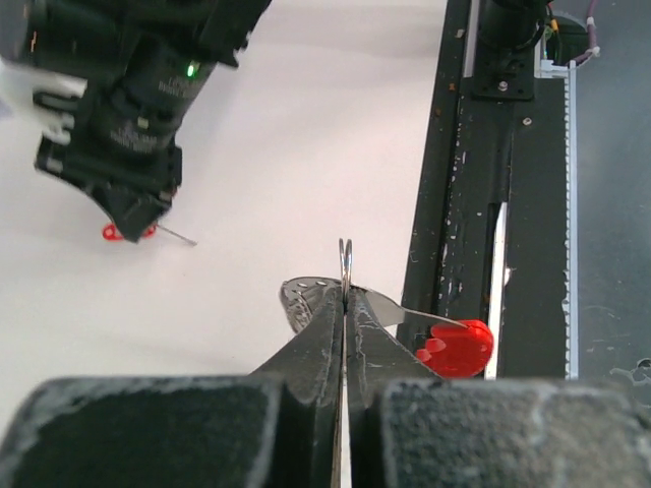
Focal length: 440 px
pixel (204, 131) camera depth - 21.7 in.
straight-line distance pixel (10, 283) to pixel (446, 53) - 22.9 in.
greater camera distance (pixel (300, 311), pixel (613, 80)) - Pixel (613, 80).
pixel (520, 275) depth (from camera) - 16.3 in.
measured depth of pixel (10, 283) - 19.9 in.
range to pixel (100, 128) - 12.6 in.
